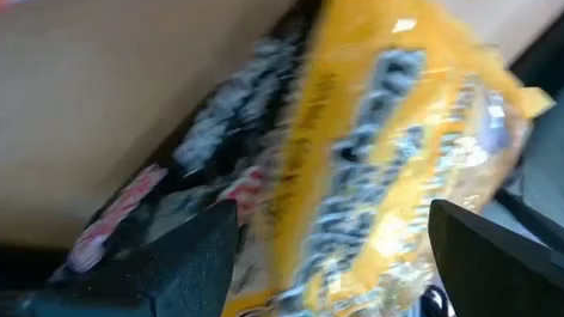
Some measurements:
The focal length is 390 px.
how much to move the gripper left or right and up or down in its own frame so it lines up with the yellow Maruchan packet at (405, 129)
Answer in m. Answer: 0.021 metres right; 0.023 metres up
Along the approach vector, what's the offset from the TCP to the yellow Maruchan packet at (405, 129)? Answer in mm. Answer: ~7 millimetres
